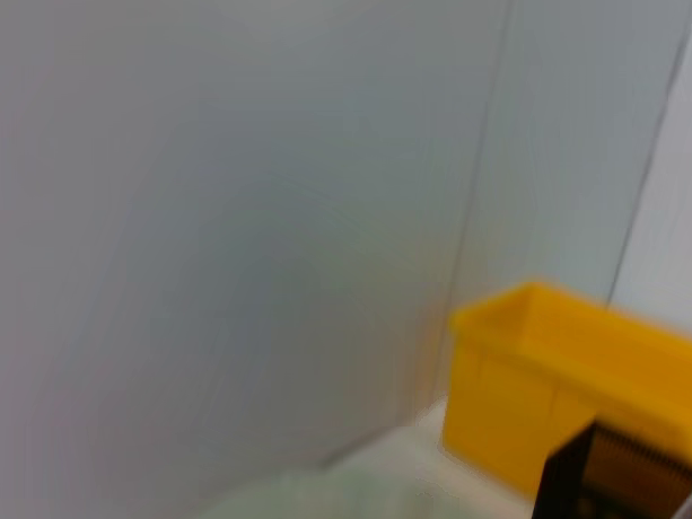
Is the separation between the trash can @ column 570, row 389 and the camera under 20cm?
No.
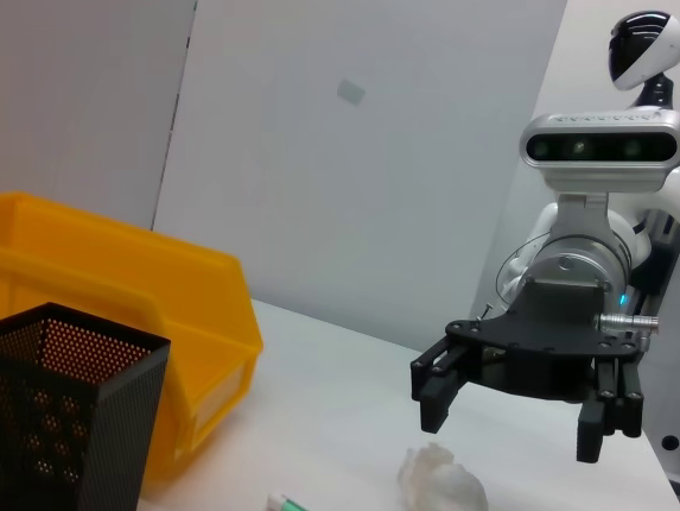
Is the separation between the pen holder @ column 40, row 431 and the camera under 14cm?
No.
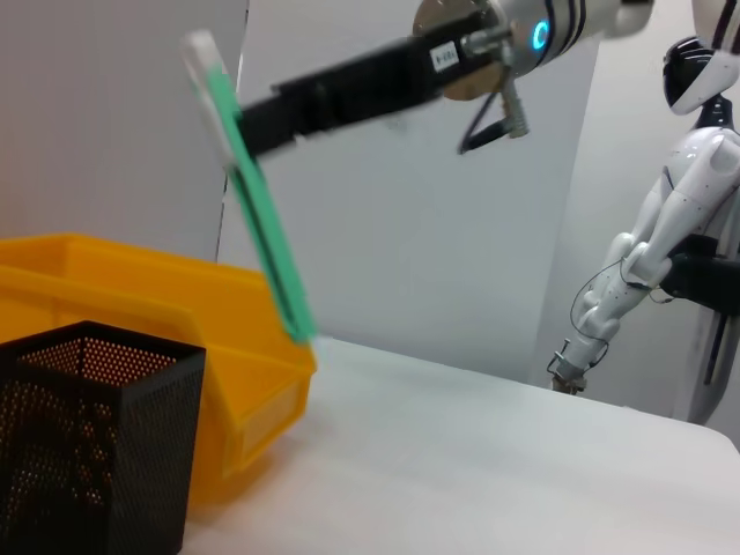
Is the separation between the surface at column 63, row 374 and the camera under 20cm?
No.
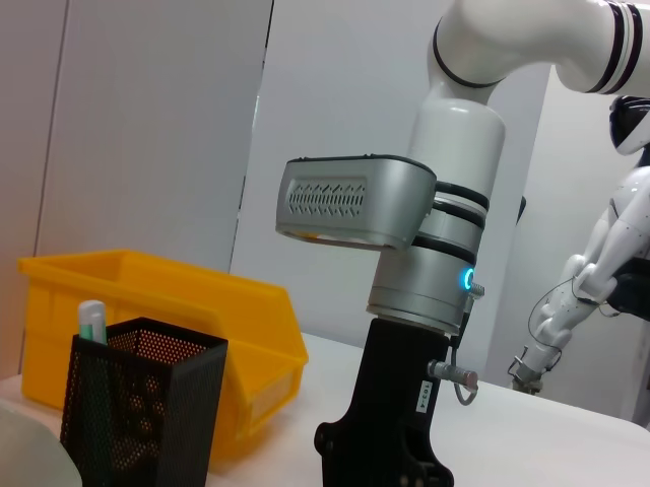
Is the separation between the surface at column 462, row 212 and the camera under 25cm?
No.
